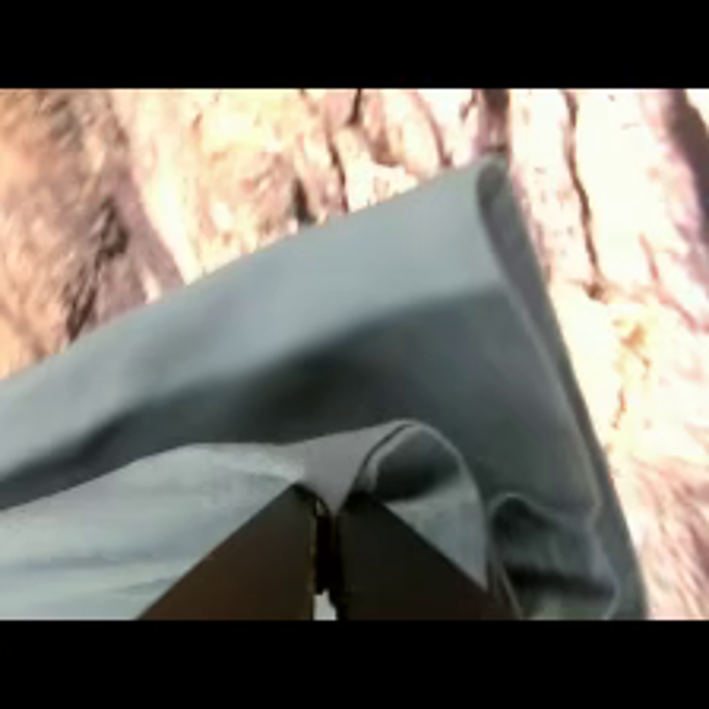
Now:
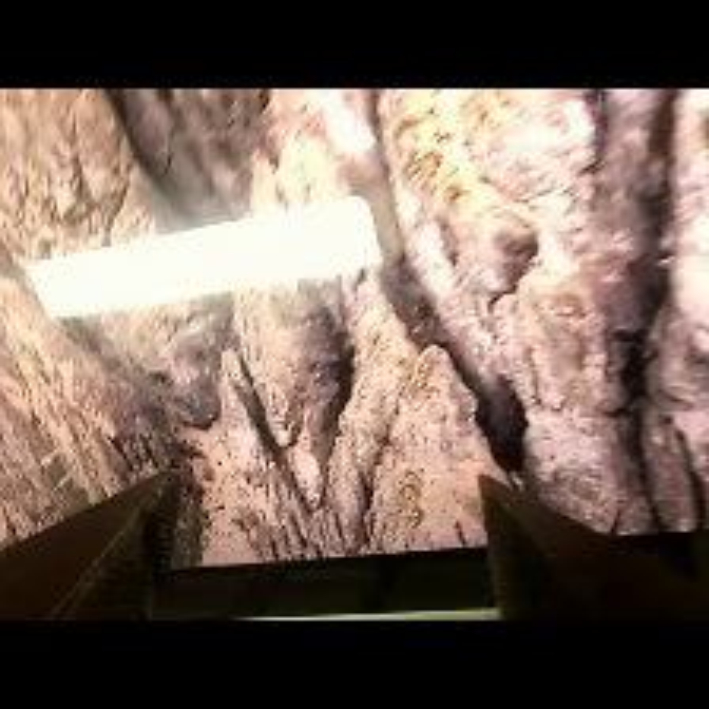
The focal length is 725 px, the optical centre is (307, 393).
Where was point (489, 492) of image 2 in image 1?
on the gripper
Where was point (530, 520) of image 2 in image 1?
on the gripper
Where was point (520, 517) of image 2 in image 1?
on the gripper
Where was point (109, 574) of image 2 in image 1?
on the gripper
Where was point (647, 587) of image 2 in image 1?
on the gripper
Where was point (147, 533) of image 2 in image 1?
on the gripper
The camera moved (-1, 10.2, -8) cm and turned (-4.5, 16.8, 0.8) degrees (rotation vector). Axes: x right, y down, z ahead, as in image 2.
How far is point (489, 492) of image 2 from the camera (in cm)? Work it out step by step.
In image 1: it moves with the camera, so can't triangulate
Depth ≈ 16.2 cm
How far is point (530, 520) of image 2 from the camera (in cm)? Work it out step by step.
In image 1: it moves with the camera, so can't triangulate
Depth ≈ 13.8 cm
